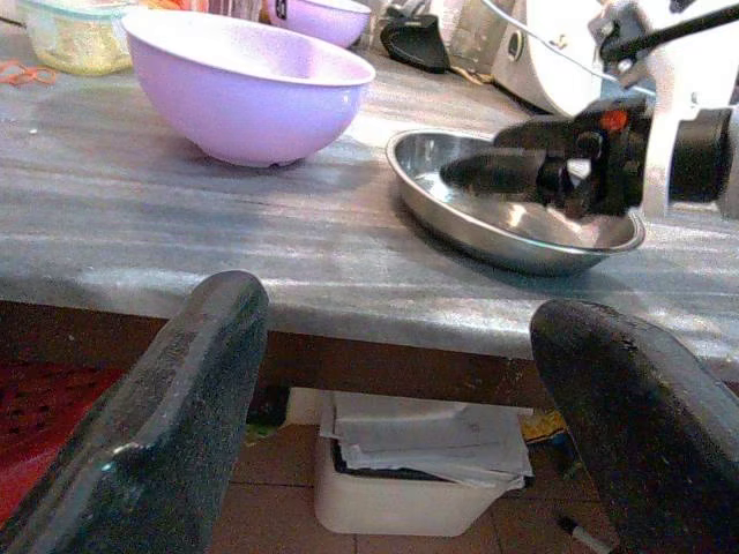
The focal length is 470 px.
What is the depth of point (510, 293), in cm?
23.8
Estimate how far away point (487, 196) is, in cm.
28.4
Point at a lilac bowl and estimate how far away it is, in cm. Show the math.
Position in the image: (243, 88)
Edges: (132, 65), (351, 119)
Size in the image = √((351 - 132)² + (119 - 65)²) = 226 px
Actual size ≈ 12.1 cm
Depth = focal length × actual size / size in the image = 470 × 12.1 / 226 = 25.2 cm
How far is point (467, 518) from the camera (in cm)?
82.4
